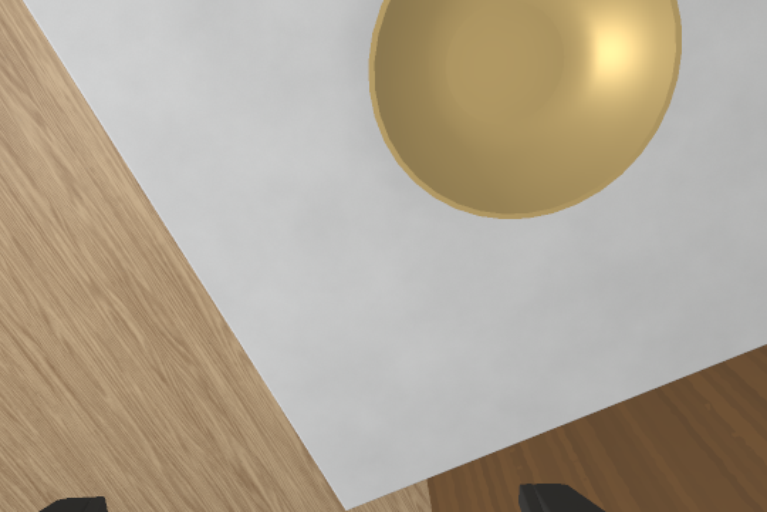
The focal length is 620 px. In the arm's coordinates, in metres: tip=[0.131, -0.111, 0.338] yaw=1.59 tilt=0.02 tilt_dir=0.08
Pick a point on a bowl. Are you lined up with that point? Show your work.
Bowl: pixel (521, 96)
Where the gripper would land: (339, 164)
Error right in the picture ≈ 0.107 m
Error up in the picture ≈ 0.037 m
Picture right, in the arm's axes = (cos(yaw), sin(yaw)) = (cos(1.59), sin(1.59)) = (-0.019, 1.000)
Picture up, in the arm's axes = (-sin(yaw), cos(yaw)) = (-1.000, -0.019)
Move = error right * picture right + error up * picture up = 0.107 * (-0.019, 1.000) + 0.037 * (-1.000, -0.019) = (-0.039, 0.106) m
Target = tip + move = (0.131, -0.111) + (-0.039, 0.106) = (0.092, -0.005) m
Length of the move = sqrt((-0.039)^2 + 0.106^2) = 0.113 m
Lined up (within 0.02 m)? 0.113 >= 0.02, so no
